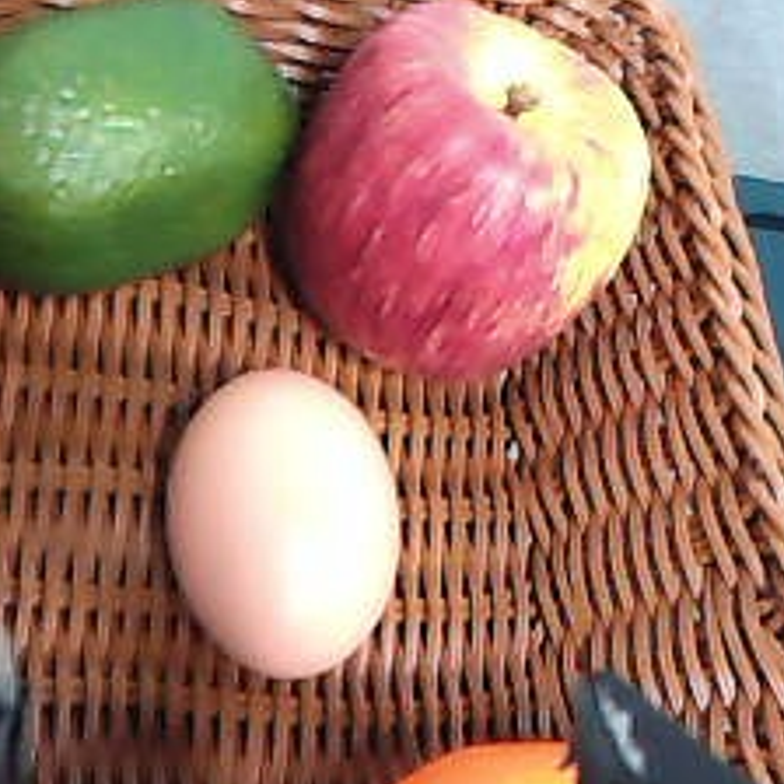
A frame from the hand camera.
If a cover slid in from the right edge of the image, would the red-yellow apple be hidden before or after the green fruit @ x=103, y=138?
[A] before
[B] after
[A] before
Would a robot be mistaken if it reported that the red-yellow apple appears left of the egg @ x=281, y=516 in the camera image?
[A] yes
[B] no
[A] yes
A mislabeled point sits on the green fruit @ x=103, y=138 although it was supposed to mark the egg @ x=281, y=516. Is the mistake an offset to the left or right?
[A] left
[B] right
[A] left
